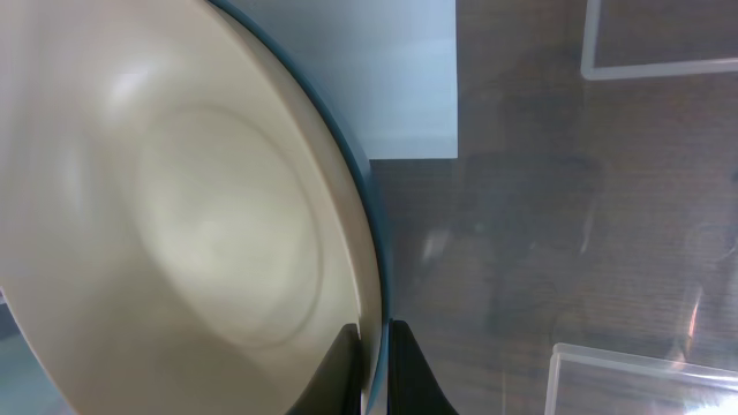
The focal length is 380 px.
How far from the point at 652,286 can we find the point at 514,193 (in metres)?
0.06

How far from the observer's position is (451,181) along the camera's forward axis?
14.9cm

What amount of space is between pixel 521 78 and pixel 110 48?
0.534ft

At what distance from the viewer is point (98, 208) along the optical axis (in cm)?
19.8

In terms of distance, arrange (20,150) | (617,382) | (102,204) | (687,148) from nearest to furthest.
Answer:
(687,148) < (617,382) < (20,150) < (102,204)

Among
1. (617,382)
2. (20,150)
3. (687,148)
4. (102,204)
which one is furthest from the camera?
(102,204)

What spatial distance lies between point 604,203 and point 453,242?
0.06 m

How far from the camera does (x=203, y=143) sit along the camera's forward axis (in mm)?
176

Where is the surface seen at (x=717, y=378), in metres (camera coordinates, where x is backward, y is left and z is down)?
(-0.134, -0.126, 0.062)

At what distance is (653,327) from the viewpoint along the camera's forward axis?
137 mm

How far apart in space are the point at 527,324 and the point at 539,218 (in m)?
0.05

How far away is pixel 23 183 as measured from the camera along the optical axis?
181mm

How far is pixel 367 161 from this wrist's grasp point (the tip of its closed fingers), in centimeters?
8.4

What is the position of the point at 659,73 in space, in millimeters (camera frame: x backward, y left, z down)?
(-116, -92, -42)

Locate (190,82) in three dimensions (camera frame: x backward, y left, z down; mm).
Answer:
(-160, 75, -53)

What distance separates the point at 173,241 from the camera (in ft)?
0.66

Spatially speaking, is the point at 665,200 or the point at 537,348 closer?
the point at 665,200

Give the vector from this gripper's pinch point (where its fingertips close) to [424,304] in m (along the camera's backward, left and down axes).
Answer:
(-0.074, -0.027, 0.010)

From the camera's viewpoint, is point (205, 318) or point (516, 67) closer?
point (516, 67)

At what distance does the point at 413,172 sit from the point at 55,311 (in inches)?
7.64

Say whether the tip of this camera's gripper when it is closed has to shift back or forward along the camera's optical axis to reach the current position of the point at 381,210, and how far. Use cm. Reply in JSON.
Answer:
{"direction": "forward", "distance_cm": 6.9}

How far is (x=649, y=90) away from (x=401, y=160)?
8.6 cm

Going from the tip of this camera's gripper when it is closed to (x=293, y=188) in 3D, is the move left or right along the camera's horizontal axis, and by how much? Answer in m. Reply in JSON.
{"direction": "left", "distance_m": 0.032}

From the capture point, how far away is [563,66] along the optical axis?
12.5 centimetres

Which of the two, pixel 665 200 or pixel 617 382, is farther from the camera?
pixel 617 382

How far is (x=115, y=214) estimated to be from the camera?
0.20 metres

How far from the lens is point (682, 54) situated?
4.45 inches
